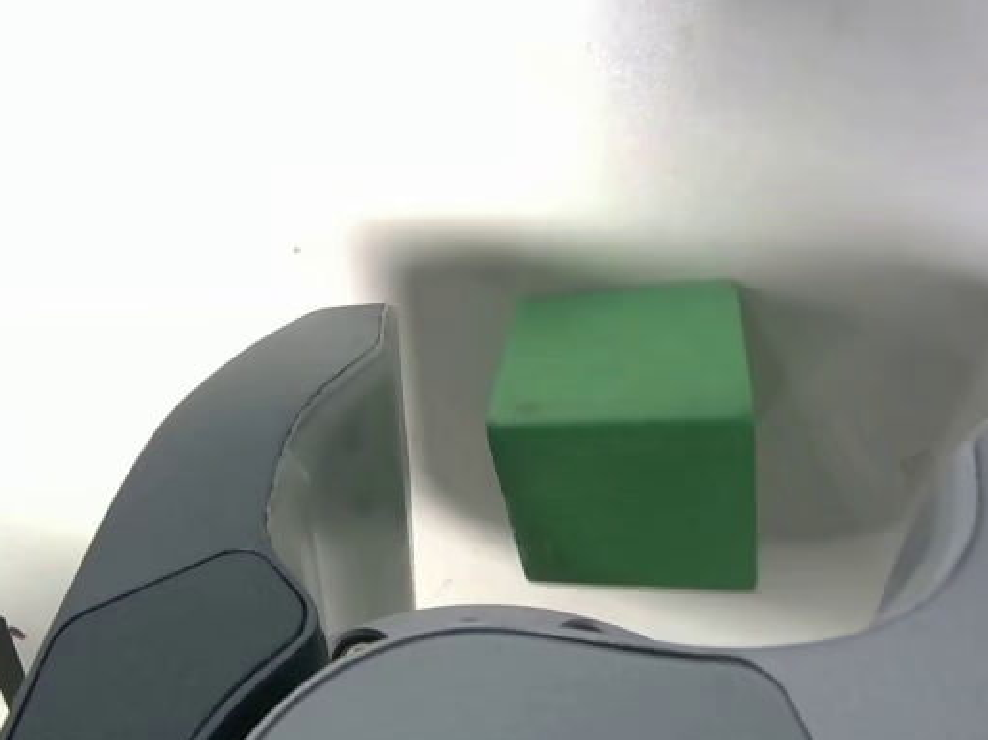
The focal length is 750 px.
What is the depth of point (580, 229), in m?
0.139
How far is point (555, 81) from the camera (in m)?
0.125
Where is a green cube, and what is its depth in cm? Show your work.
Location: (620, 432)
Opposite edges: (490, 441), (753, 435)
Size in the image = √((753 − 490)² + (441 − 435)²) = 263 px
Physical size ≈ 3.7 cm
Depth = focal length × physical size ÷ size in the image = 750 × 3.7 ÷ 263 = 10.6 cm
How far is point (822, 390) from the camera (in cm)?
14.5
